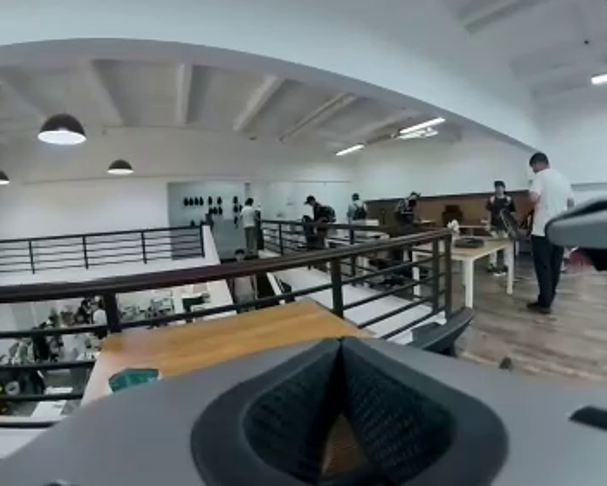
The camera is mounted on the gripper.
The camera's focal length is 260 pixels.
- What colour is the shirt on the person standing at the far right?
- White
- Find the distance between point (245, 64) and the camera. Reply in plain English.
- It's about 1.35 m away.
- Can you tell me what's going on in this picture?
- Several people are standing about on the upper level of a bright, white-walled building, seen past a railing and a wooden tabletop, with cluttered work areas on the floor below.
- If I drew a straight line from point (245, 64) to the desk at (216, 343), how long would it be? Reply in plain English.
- Roughly 1.50 m in a straight line.
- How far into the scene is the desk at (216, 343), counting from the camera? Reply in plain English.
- Its depth is about 1.02 m.
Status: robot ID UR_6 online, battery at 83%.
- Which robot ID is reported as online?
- UR_6
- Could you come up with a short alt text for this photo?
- People stand around an upper floor with dark railings, overlooking a busy workspace below.
